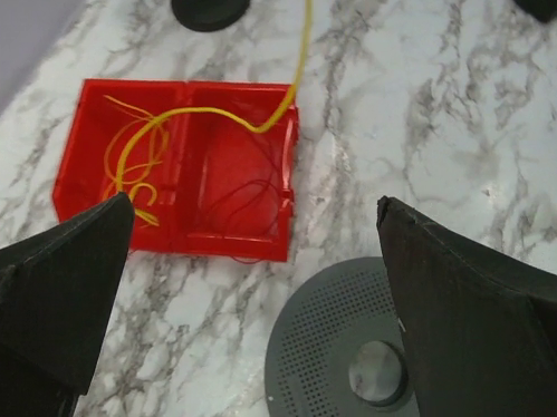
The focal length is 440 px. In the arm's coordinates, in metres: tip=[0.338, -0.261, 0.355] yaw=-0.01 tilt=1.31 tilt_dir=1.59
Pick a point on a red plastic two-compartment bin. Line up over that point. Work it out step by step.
Red plastic two-compartment bin: pixel (222, 202)
Going straight down, the gripper lands at: (296, 300)
Error right in the picture ≈ -0.084 m
Error up in the picture ≈ 0.115 m
Picture right, in the arm's axes = (cos(yaw), sin(yaw)) = (cos(-0.01), sin(-0.01)) = (1.000, -0.010)
Picture up, in the arm's axes = (-sin(yaw), cos(yaw)) = (0.010, 1.000)
Move = error right × picture right + error up × picture up = -0.084 × (1.000, -0.010) + 0.115 × (0.010, 1.000) = (-0.083, 0.116) m
New position = tip + move = (0.338, -0.261) + (-0.083, 0.116) = (0.255, -0.145) m
Length of the move = √((-0.083)² + 0.116²) = 0.143 m
Already lined up (within 0.02 m)? 0.143 ≥ 0.02, so no
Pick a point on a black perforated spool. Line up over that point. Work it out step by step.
Black perforated spool: pixel (342, 310)
Going straight down, the gripper lands at: (296, 300)
Error right in the picture ≈ 0.040 m
Error up in the picture ≈ -0.009 m
Picture right, in the arm's axes = (cos(yaw), sin(yaw)) = (cos(-0.01), sin(-0.01)) = (1.000, -0.010)
Picture up, in the arm's axes = (-sin(yaw), cos(yaw)) = (0.010, 1.000)
Move = error right × picture right + error up × picture up = 0.040 × (1.000, -0.010) + (-0.009) × (0.010, 1.000) = (0.040, -0.009) m
New position = tip + move = (0.338, -0.261) + (0.040, -0.009) = (0.378, -0.270) m
Length of the move = √(0.040² + (-0.009)²) = 0.041 m
Already lined up (within 0.02 m)? 0.041 ≥ 0.02, so no
